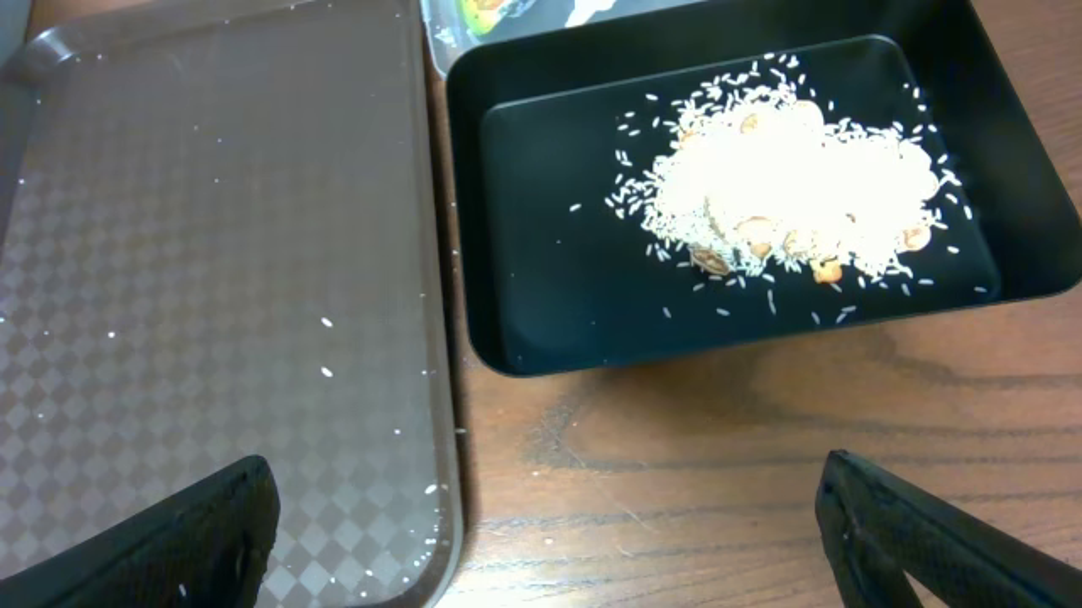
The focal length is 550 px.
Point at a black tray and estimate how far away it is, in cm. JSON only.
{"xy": [572, 296], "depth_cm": 29.3}
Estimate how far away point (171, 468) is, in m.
0.29
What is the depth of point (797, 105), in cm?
30.8
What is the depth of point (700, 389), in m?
0.27
